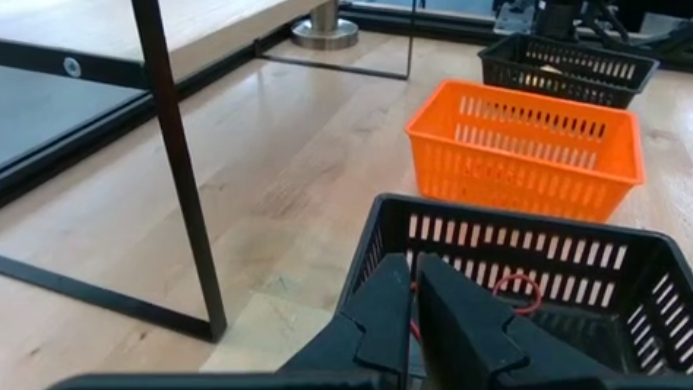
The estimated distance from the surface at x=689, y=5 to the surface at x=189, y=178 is 36.0 inches.
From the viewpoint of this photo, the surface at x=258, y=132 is 17.7 inches away.
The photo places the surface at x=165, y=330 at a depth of 10.2 inches.
